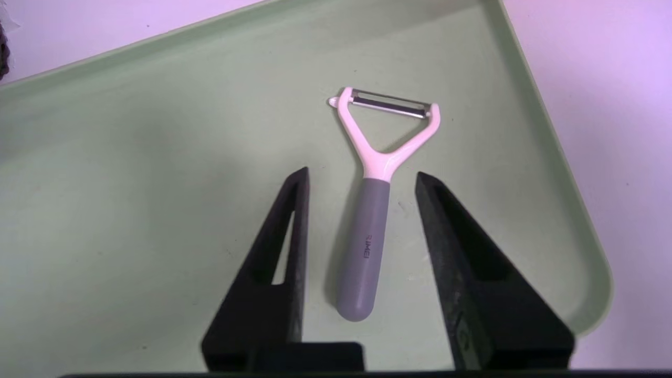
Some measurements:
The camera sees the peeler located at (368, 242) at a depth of 0.199 metres.
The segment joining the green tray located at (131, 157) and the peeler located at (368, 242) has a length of 0.159 metres.
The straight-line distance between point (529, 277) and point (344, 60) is 0.189 metres.
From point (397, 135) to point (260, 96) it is 0.093 metres.
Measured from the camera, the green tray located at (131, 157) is 0.215 metres away.
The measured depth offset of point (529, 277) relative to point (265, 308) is 0.140 metres.
